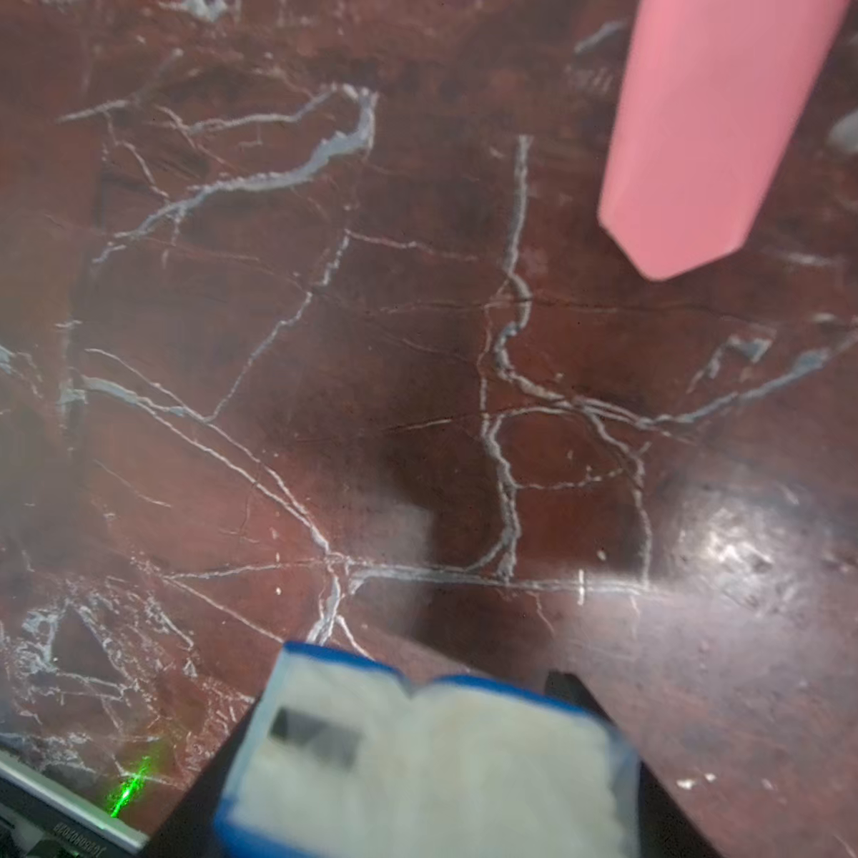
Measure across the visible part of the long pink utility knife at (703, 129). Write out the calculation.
Physical size ≈ 2.5 cm
Opposite edges: (618, 113), (785, 146)
Size in pixels = √((785 - 618)² + (146 - 113)²) = 170 px
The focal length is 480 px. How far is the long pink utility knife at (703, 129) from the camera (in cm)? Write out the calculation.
Distance from the camera = focal length · physical size / size in pixels = 480 · 2.5 / 170 = 7.1 cm
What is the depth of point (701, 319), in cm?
9.0
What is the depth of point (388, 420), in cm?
12.0
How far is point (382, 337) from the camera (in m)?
0.113
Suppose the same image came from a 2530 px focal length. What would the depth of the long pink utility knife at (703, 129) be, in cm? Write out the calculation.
Distance from the camera = focal length · physical size / size in pixels = 2530 · 2.5 / 170 = 37.2 cm
